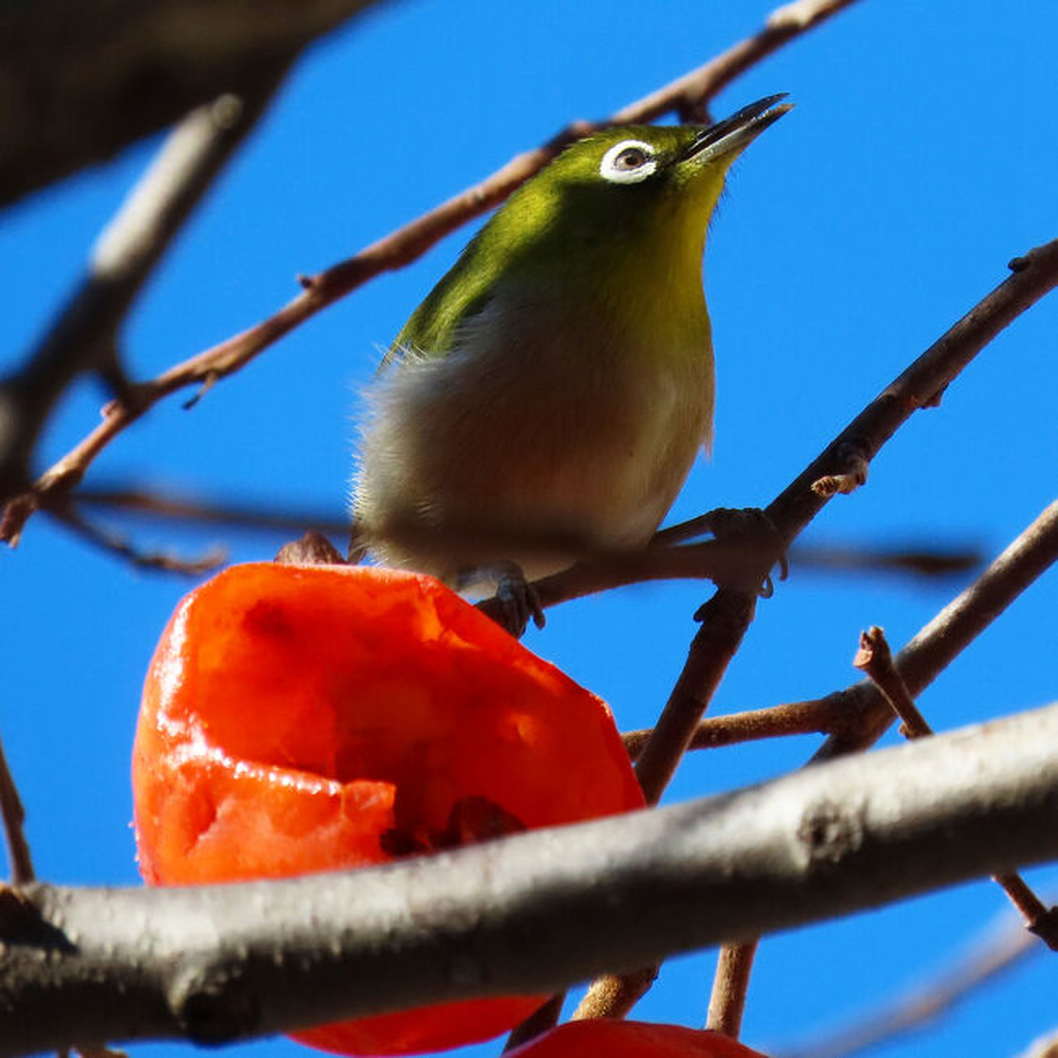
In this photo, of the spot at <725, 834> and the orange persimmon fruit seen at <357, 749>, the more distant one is the orange persimmon fruit seen at <357, 749>.
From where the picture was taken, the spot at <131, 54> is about 19.6 centimeters away.
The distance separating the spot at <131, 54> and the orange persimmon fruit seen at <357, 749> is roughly 14.9 centimeters.
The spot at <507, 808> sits 31.6 centimeters from the camera.
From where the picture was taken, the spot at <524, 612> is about 43.9 centimeters away.
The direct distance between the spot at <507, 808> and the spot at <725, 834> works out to 6.9 centimeters.
